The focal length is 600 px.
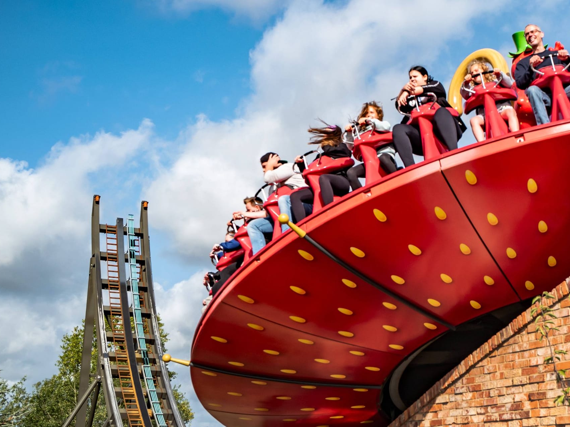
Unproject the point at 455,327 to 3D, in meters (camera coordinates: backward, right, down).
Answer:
(-5.63, 1.60, 1.07)

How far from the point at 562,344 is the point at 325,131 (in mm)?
2962

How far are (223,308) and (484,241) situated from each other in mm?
2519

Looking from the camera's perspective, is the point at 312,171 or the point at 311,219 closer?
the point at 311,219

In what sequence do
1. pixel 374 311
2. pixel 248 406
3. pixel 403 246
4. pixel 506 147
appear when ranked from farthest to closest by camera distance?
pixel 248 406 > pixel 374 311 > pixel 403 246 > pixel 506 147

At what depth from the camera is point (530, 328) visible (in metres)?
4.60

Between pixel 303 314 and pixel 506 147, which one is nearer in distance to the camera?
pixel 506 147

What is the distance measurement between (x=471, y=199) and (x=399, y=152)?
86 centimetres

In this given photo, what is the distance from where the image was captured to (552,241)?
454 cm

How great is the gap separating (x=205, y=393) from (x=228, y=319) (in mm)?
2271

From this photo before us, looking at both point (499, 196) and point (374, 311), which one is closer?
point (499, 196)

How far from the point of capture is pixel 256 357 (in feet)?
21.3

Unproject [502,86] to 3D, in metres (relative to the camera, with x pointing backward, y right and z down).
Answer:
(-4.78, 1.73, -1.01)

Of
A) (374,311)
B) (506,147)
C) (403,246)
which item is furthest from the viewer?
(374,311)

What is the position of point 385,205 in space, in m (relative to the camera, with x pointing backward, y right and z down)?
(-4.35, 0.73, -0.05)

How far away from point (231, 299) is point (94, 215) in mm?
12744

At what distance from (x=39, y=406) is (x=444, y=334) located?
93.8 feet

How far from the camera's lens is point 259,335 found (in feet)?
19.8

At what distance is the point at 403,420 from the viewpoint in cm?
593

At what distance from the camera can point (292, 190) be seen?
20.0 ft

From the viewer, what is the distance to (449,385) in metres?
5.29

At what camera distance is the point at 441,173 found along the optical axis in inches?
161

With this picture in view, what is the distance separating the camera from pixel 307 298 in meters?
5.34
